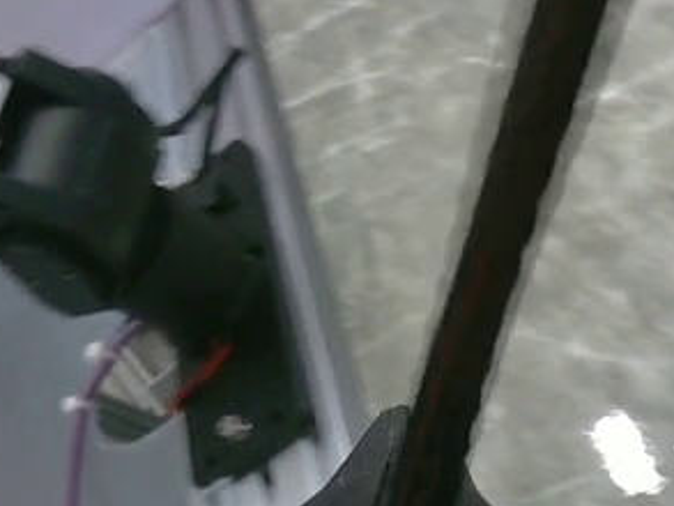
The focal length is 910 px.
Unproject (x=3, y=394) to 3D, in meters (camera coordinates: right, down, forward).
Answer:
(-0.206, 0.089, 0.583)

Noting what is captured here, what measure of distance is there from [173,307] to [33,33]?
0.343 meters

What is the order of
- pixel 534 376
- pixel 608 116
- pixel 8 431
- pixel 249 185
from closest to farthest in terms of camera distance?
1. pixel 534 376
2. pixel 608 116
3. pixel 249 185
4. pixel 8 431

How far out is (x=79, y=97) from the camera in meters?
0.374

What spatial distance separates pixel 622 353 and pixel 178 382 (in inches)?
9.18

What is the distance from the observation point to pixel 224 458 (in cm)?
41.1

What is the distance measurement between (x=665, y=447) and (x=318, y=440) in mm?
157

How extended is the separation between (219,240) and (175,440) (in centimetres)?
10.2

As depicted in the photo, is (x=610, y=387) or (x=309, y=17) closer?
(x=610, y=387)

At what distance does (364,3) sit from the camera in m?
0.529

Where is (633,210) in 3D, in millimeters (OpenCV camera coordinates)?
(114, -16, 339)

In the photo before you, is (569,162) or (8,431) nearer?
(569,162)

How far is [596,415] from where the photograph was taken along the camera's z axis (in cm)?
30.8

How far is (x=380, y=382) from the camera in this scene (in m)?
0.384

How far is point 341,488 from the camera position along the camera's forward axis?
4.17 inches

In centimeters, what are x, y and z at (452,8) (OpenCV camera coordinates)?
(6.0, -12.6, 47.4)

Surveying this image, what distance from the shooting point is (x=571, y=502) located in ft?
0.981

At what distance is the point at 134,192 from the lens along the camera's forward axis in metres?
0.385

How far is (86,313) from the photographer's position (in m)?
0.411

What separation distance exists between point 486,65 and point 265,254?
14.2 centimetres

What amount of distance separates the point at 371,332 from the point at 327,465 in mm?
62

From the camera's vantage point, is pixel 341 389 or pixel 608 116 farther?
pixel 341 389

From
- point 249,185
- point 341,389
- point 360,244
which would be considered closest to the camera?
point 341,389
